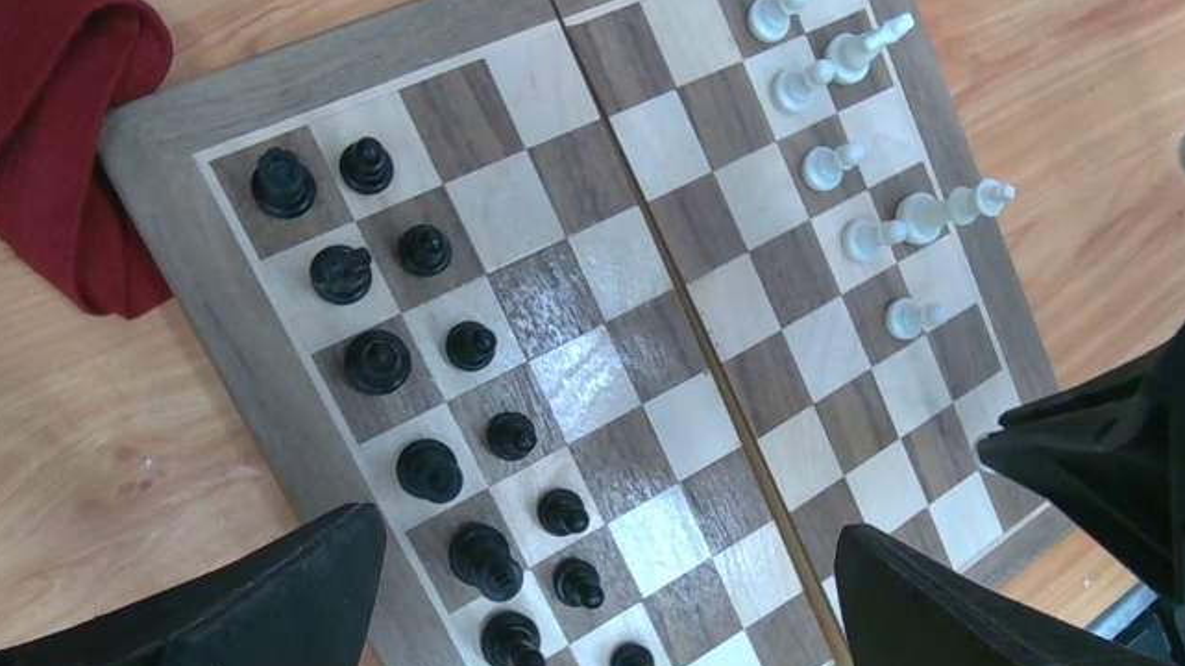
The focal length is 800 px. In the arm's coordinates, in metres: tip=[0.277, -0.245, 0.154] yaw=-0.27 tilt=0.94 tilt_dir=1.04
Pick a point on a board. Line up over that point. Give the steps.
Board: at (511, 176)
Going straight down, the gripper lands at: (490, 495)
Gap right in the image ≈ 0.003 m
Gap up in the image ≈ 0.101 m
Image right, in the arm's axes = (cos(yaw), sin(yaw)) = (cos(-0.27), sin(-0.27)) = (0.964, -0.267)
Image up, in the arm's axes = (-sin(yaw), cos(yaw)) = (0.267, 0.964)
Move = gap right · image right + gap up · image up = 0.003 · (0.964, -0.267) + 0.101 · (0.267, 0.964) = (0.030, 0.097) m
New position = tip + move = (0.277, -0.245) + (0.030, 0.097) = (0.307, -0.148) m
Distance to move = √(0.030² + 0.097²) = 0.102 m
Lined up to begin with (within 0.02 m)? 0.102 ≥ 0.02, so no
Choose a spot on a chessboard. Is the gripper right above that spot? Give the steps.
Chessboard: at (740, 426)
Going straight down, the gripper lands at: (490, 495)
Gap right in the image ≈ 0.091 m
Gap up in the image ≈ 0.024 m
Image right, in the arm's axes = (cos(yaw), sin(yaw)) = (cos(-0.27), sin(-0.27)) = (0.964, -0.267)
Image up, in the arm's axes = (-sin(yaw), cos(yaw)) = (0.267, 0.964)
Move = gap right · image right + gap up · image up = 0.091 · (0.964, -0.267) + 0.024 · (0.267, 0.964) = (0.094, -0.001) m
New position = tip + move = (0.277, -0.245) + (0.094, -0.001) = (0.371, -0.246) m
Distance to move = √(0.094² + (-0.001)²) = 0.094 m
Lined up (within 0.02 m)? 0.094 ≥ 0.02, so no
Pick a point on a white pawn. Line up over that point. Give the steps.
White pawn: at (832, 161)
Going straight down, the gripper lands at: (490, 495)
Gap right in the image ≈ 0.119 m
Gap up in the image ≈ 0.120 m
Image right, in the arm's axes = (cos(yaw), sin(yaw)) = (cos(-0.27), sin(-0.27)) = (0.964, -0.267)
Image up, in the arm's axes = (-sin(yaw), cos(yaw)) = (0.267, 0.964)
Move = gap right · image right + gap up · image up = 0.119 · (0.964, -0.267) + 0.120 · (0.267, 0.964) = (0.147, 0.084) m
New position = tip + move = (0.277, -0.245) + (0.147, 0.084) = (0.424, -0.161) m
Distance to move = √(0.147² + 0.084²) = 0.169 m
Lined up to begin with (within 0.02 m)? 0.169 ≥ 0.02, so no
